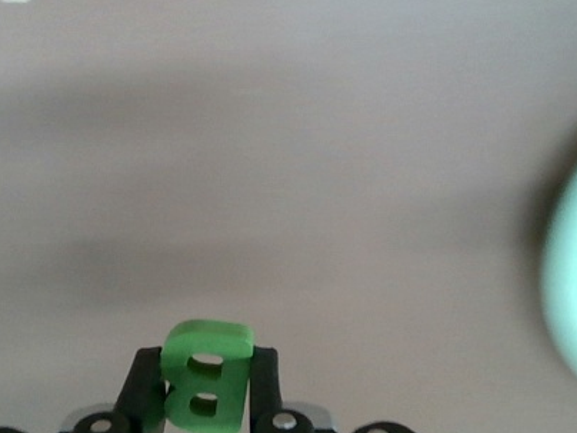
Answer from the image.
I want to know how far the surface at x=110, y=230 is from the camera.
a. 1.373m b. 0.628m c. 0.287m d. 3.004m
c. 0.287m
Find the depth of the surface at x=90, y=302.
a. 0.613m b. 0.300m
b. 0.300m
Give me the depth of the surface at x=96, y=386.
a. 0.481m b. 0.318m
b. 0.318m
